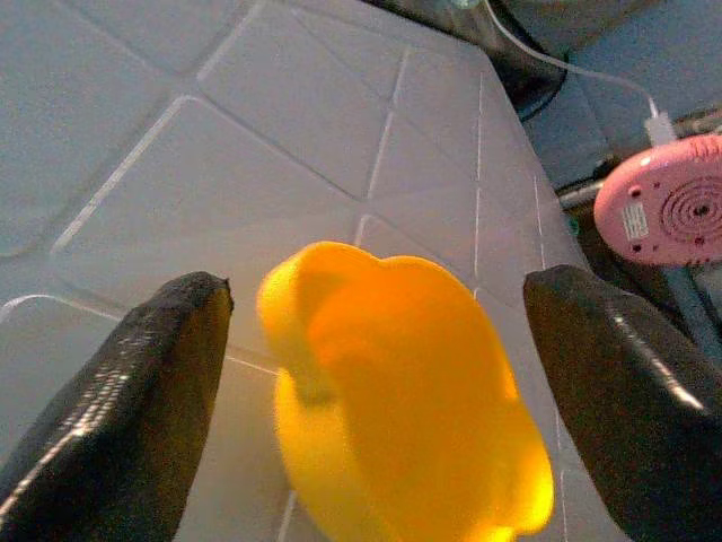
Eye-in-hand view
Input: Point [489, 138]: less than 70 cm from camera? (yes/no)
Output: yes
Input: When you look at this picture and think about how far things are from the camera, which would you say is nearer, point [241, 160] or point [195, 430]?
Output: Going with point [195, 430].
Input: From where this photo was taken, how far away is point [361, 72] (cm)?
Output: Point [361, 72] sits about 25.0 cm away.
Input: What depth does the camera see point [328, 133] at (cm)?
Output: 21.5 cm or so.
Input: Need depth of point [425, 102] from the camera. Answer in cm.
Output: Approximately 29.4 cm.
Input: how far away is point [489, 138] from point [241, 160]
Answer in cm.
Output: I'd say 23.1 cm.
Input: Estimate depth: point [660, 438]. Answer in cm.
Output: 6.1 cm from the camera.
